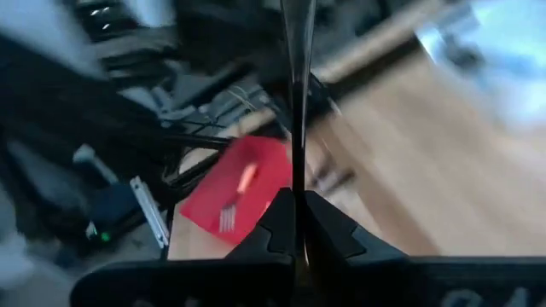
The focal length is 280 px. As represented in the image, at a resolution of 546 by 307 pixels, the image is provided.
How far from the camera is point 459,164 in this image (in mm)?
347

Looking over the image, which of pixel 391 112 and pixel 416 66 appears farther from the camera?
pixel 416 66

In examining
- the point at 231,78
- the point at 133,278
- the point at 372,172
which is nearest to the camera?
the point at 133,278

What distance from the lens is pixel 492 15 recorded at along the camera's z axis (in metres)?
0.417

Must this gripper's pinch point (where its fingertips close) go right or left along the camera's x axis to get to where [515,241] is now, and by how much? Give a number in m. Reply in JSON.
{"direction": "right", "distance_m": 0.219}

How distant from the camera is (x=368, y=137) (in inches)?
18.16

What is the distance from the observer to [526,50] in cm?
38.1

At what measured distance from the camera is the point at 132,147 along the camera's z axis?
0.567m

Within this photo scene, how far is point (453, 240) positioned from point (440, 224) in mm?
22

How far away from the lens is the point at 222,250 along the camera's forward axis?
459mm

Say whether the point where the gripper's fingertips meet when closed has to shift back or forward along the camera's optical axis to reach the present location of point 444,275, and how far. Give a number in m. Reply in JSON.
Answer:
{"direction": "back", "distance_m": 0.074}

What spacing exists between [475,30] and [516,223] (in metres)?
0.318

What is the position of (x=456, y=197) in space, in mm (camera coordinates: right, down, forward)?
(209, 52, 321)

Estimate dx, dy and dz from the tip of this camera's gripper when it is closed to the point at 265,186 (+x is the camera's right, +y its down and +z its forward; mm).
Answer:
(-31, 37, 349)

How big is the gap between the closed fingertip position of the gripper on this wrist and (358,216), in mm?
287

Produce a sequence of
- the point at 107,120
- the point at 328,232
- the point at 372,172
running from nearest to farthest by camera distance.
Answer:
1. the point at 328,232
2. the point at 372,172
3. the point at 107,120

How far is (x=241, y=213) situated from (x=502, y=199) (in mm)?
323

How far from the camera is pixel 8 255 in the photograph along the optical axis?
23.86 inches

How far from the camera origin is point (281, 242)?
65mm

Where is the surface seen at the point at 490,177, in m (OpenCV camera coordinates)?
(0.246, 0.029, 0.316)

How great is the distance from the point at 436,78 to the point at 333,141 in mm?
205

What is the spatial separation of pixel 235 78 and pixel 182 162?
0.360 m

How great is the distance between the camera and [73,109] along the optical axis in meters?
0.473

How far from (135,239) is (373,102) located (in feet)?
2.037

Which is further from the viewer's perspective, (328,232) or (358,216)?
(358,216)

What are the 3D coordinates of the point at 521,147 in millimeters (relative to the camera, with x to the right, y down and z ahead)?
(286, -6, 321)

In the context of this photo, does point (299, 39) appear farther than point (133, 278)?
Yes
